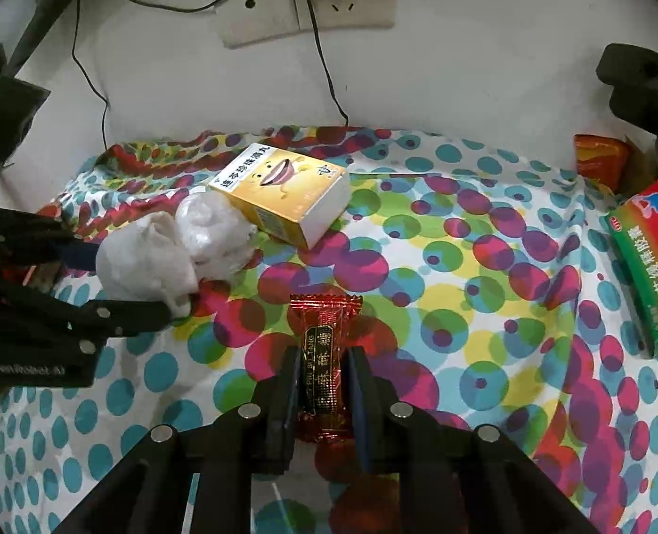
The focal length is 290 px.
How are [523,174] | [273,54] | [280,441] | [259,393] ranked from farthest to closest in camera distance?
[273,54]
[523,174]
[259,393]
[280,441]

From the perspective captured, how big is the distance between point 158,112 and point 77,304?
278 mm

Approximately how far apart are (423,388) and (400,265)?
0.234ft

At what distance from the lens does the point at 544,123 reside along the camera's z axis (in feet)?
0.64

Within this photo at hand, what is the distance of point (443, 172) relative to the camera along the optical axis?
21.6 cm

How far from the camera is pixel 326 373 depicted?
0.342 ft

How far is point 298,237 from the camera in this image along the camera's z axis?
6.58 inches

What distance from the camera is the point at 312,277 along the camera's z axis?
16.3 cm

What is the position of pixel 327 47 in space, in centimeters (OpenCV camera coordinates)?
(0.0, -20.4, 21.2)

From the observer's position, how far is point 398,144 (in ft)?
0.80

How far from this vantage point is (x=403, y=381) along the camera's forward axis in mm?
119

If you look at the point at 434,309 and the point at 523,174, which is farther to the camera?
the point at 523,174

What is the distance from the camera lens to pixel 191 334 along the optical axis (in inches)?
5.81

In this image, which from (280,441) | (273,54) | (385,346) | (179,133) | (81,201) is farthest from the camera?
(179,133)

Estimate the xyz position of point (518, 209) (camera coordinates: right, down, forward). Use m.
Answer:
(0.141, -0.045, 0.180)

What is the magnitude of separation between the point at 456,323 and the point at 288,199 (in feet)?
0.37

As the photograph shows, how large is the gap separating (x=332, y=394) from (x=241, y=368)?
2.15 inches

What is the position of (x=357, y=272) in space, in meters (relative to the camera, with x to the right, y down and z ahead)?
(0.016, 0.003, 0.162)

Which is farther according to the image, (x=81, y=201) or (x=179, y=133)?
(x=179, y=133)

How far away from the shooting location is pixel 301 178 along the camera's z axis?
0.17m

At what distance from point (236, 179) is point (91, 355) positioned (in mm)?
142

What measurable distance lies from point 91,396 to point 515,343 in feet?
0.81

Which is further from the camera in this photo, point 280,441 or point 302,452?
point 302,452
